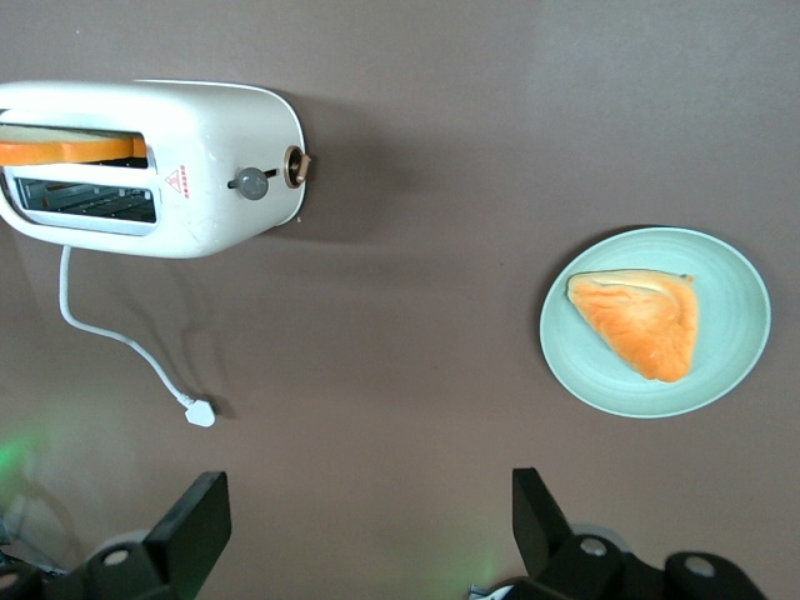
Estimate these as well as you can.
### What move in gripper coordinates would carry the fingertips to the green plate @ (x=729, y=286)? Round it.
Right by 0.30 meters, up by 0.03 meters, forward by 0.29 meters

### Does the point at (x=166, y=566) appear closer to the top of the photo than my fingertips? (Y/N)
N

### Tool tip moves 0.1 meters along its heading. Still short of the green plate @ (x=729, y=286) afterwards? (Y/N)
Y

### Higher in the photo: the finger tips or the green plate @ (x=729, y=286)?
The green plate @ (x=729, y=286)

